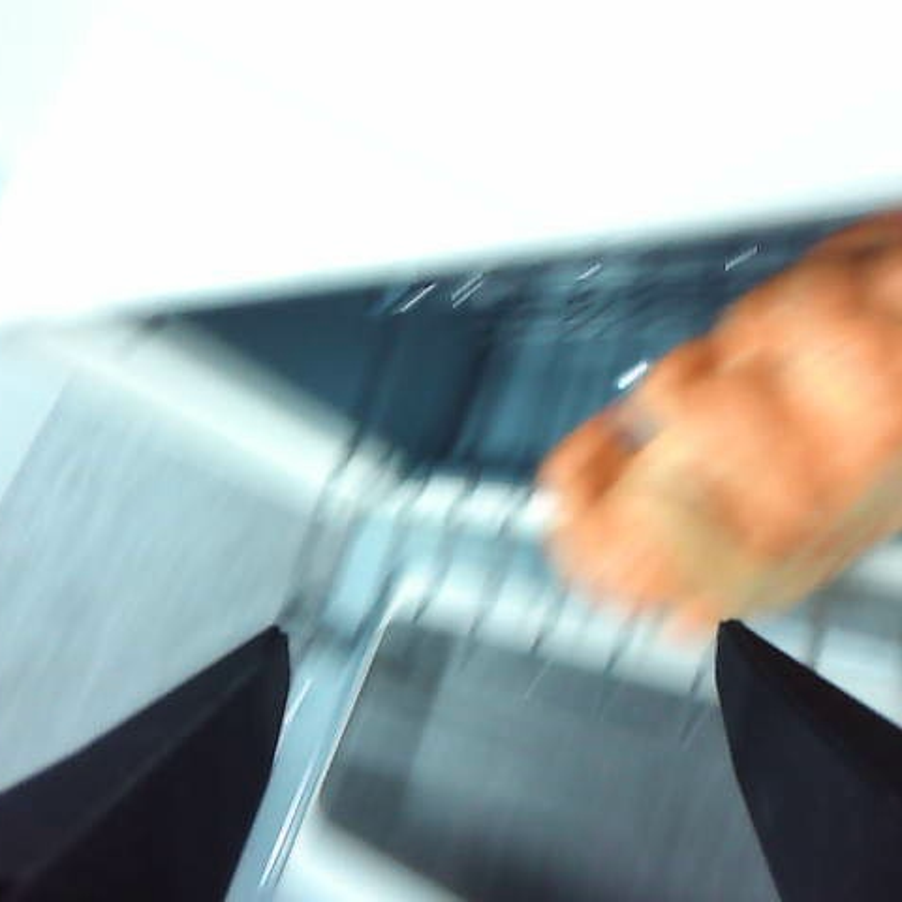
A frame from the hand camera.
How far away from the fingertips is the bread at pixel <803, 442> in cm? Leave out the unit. 7.0
